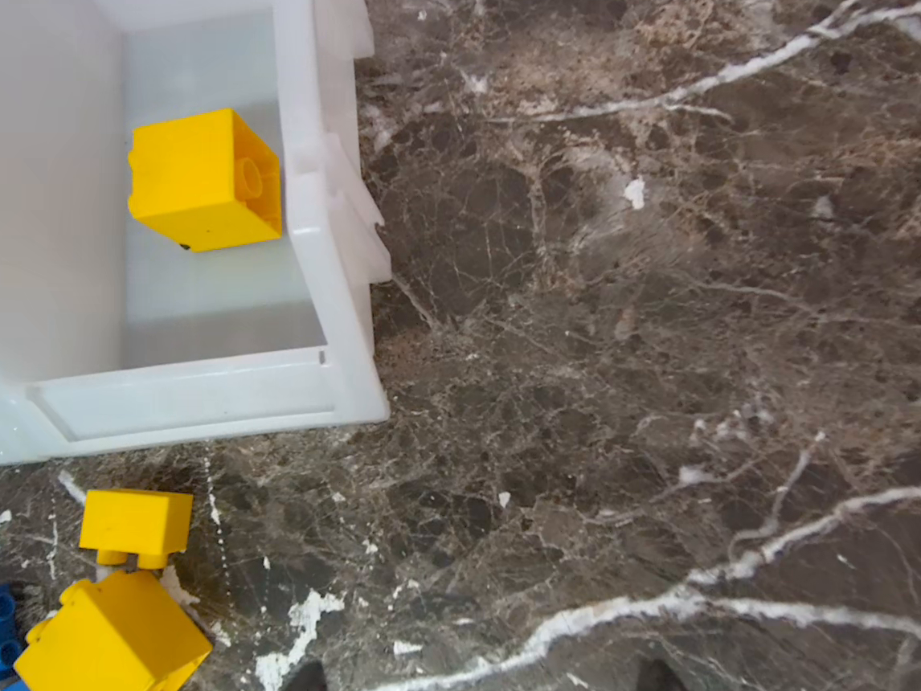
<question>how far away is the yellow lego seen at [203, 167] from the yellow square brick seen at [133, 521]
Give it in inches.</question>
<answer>Approximately 4.7 inches</answer>
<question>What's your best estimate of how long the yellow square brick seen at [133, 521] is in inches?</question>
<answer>Approximately 1.4 inches</answer>
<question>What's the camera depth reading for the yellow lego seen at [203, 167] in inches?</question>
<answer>Approximately 7.3 inches</answer>
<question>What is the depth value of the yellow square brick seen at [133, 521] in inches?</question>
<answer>Approximately 7.6 inches</answer>
